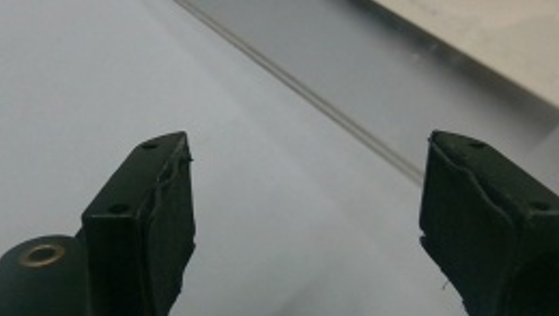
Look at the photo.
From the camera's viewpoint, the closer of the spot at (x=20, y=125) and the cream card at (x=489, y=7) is the spot at (x=20, y=125).
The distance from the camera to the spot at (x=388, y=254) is 14.9 centimeters.
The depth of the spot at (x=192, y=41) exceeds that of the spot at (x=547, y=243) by 13.3 centimeters.
